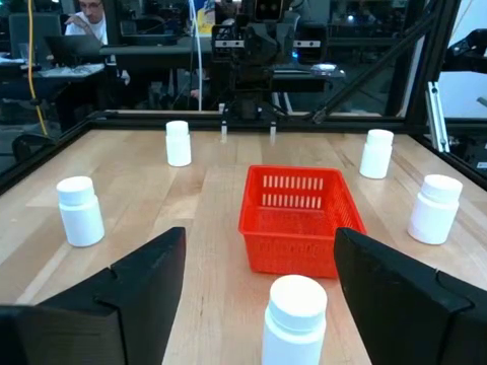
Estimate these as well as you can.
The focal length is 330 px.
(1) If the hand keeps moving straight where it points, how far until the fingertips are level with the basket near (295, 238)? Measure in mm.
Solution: 173
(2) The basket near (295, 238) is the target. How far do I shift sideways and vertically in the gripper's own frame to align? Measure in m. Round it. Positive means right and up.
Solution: (0.06, -0.09)
